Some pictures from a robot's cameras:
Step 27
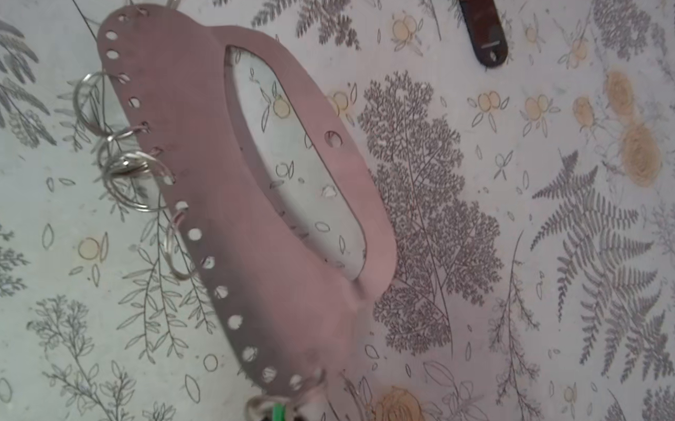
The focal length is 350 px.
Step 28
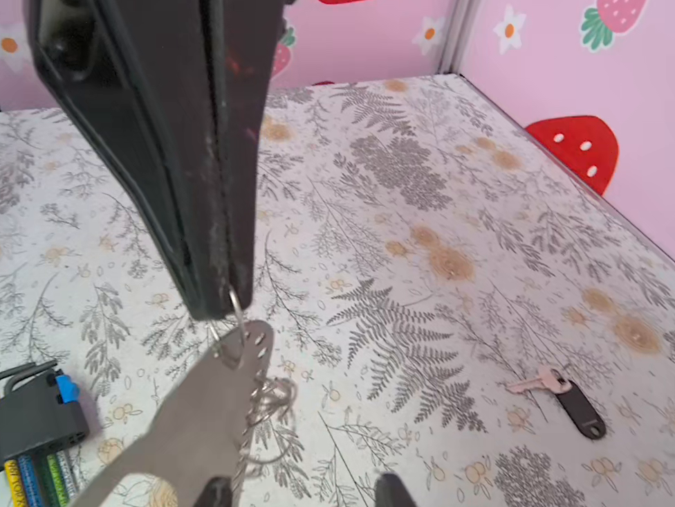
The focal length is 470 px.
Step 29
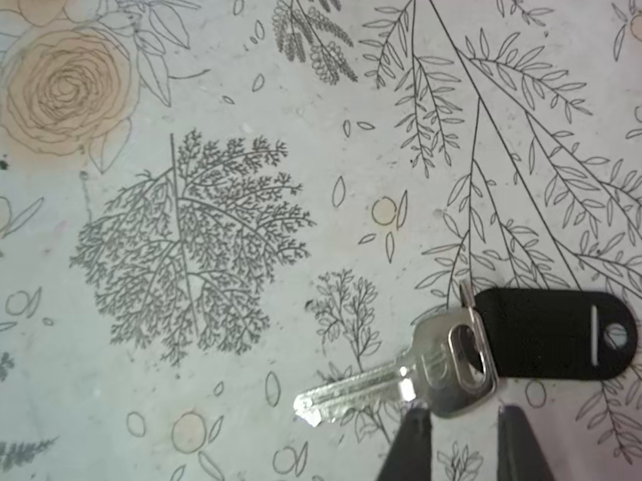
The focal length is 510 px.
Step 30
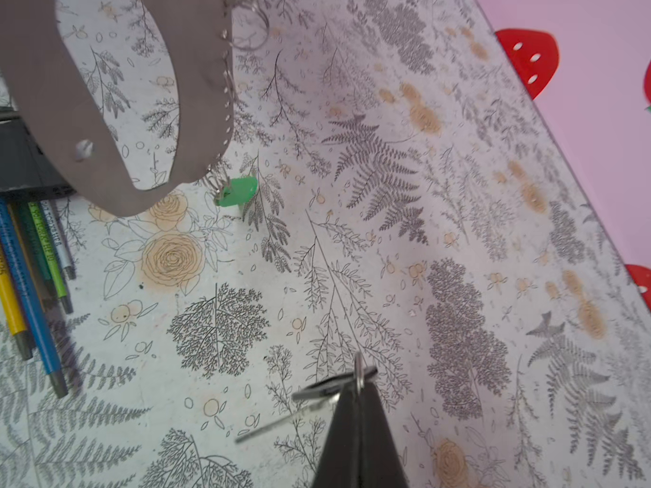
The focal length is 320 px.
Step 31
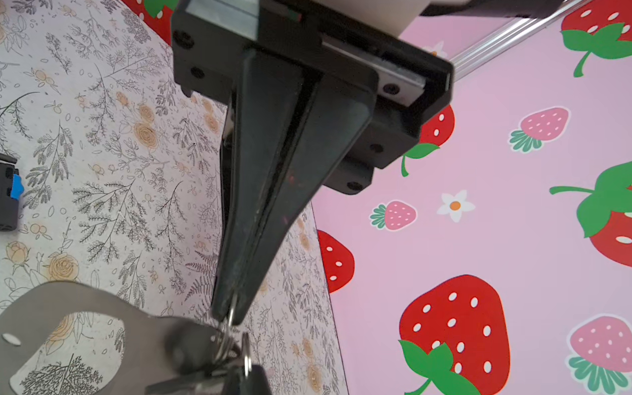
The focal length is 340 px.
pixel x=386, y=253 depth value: 75.5 centimeters
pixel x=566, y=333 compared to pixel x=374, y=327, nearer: pixel x=566, y=333
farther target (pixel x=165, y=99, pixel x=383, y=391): pixel x=383, y=391
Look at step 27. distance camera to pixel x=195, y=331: 13.2 centimeters
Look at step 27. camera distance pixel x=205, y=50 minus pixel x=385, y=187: -3.5 centimeters
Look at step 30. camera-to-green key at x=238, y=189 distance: 26.5 centimeters
